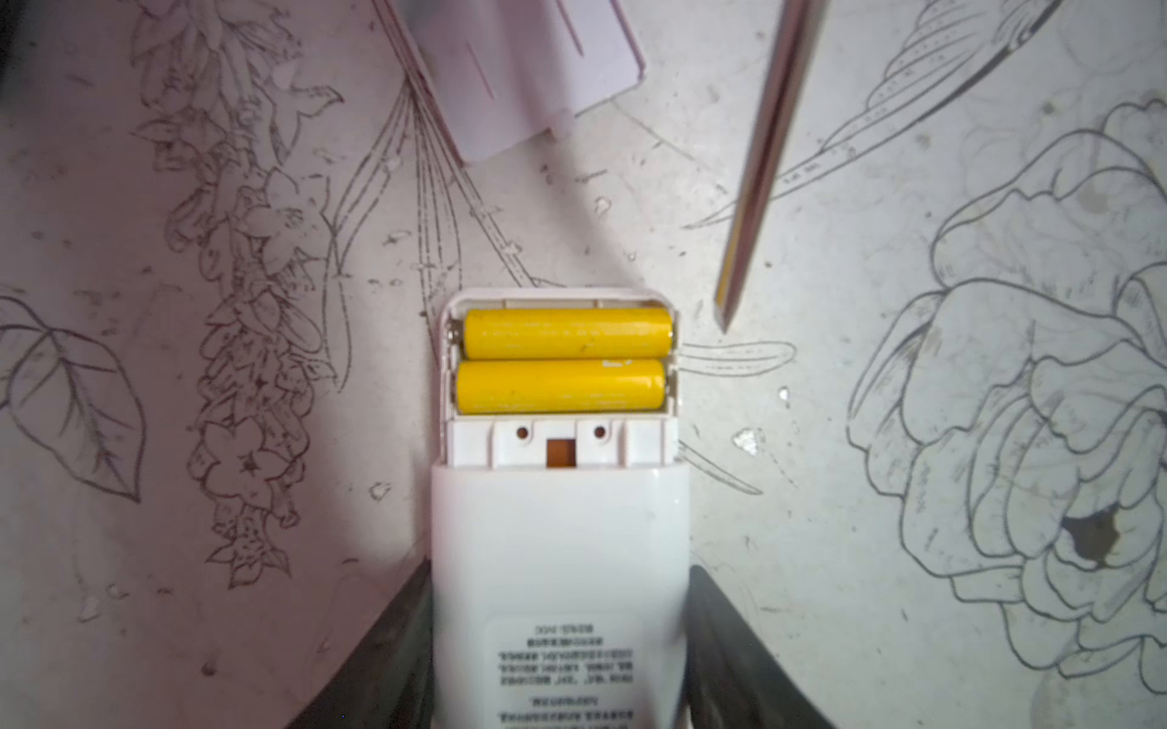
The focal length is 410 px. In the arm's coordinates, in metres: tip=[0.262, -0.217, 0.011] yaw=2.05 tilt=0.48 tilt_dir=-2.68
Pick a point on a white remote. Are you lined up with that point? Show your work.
White remote: pixel (559, 554)
Going straight down, the gripper lands at: (556, 593)
Offset right in the image ≈ 0.000 m
Offset up in the image ≈ 0.015 m
Image right, in the arm's axes = (cos(yaw), sin(yaw)) = (cos(2.05), sin(2.05)) = (-0.461, 0.887)
Image up, in the arm's axes = (-sin(yaw), cos(yaw)) = (-0.887, -0.461)
Move = offset right · image right + offset up · image up = 0.000 · (-0.461, 0.887) + 0.015 · (-0.887, -0.461) = (-0.013, -0.007) m
Target = tip + move = (0.262, -0.217) + (-0.013, -0.007) = (0.249, -0.224) m
Length of the move = √((-0.013)² + (-0.007)²) = 0.015 m
Lined up (within 0.02 m)? 0.015 < 0.02, so yes
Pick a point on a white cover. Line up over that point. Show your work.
White cover: pixel (518, 69)
Going straight down, the gripper lands at: (556, 593)
Offset right in the image ≈ -0.009 m
Offset up in the image ≈ 0.113 m
Image right, in the arm's axes = (cos(yaw), sin(yaw)) = (cos(2.05), sin(2.05)) = (-0.461, 0.887)
Image up, in the arm's axes = (-sin(yaw), cos(yaw)) = (-0.887, -0.461)
Move = offset right · image right + offset up · image up = -0.009 · (-0.461, 0.887) + 0.113 · (-0.887, -0.461) = (-0.096, -0.060) m
Target = tip + move = (0.262, -0.217) + (-0.096, -0.060) = (0.166, -0.277) m
Length of the move = √((-0.096)² + (-0.060)²) = 0.113 m
Lined up before the move (within 0.02 m)? 0.113 ≥ 0.02, so no
